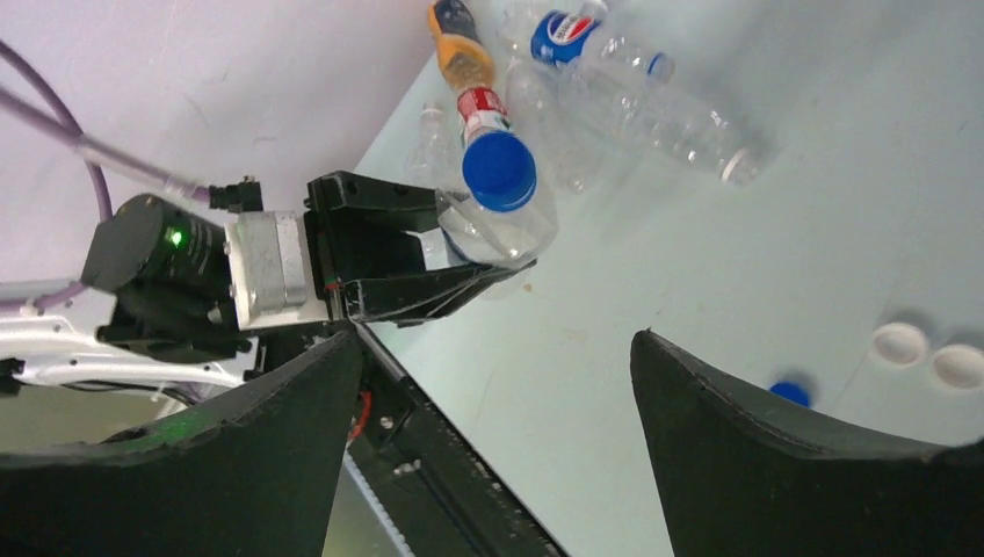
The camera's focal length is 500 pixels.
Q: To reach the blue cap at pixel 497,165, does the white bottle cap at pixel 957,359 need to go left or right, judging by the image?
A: left
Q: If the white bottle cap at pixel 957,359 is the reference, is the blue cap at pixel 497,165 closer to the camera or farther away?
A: closer
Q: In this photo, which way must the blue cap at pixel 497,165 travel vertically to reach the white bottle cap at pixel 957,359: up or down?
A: down
